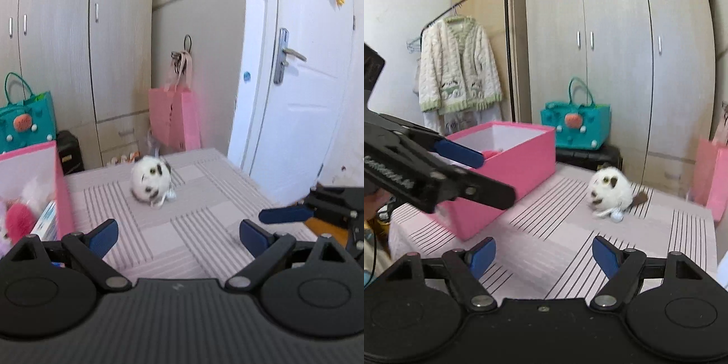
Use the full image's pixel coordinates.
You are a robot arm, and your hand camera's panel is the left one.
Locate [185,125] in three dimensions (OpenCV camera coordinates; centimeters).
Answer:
(1.7, -22.6, 81.7)

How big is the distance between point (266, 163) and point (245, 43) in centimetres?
55.0

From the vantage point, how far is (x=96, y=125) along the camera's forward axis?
3.417 feet

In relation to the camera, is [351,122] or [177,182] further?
[351,122]

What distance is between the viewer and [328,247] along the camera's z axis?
77 mm

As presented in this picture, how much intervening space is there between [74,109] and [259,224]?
996 millimetres

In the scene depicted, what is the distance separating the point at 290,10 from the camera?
49.4cm

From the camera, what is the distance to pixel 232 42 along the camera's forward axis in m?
0.556

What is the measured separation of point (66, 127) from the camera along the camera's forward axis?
0.939 metres

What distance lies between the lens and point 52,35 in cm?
63.8

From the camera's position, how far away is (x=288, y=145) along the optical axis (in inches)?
35.79

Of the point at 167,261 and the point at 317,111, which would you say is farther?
the point at 317,111

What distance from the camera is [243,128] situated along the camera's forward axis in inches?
28.44

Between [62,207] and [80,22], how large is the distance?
37.54 inches

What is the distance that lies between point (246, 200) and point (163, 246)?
0.193 meters

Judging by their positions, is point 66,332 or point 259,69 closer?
point 66,332

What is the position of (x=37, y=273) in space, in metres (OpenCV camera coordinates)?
(-0.051, 0.033, 0.056)
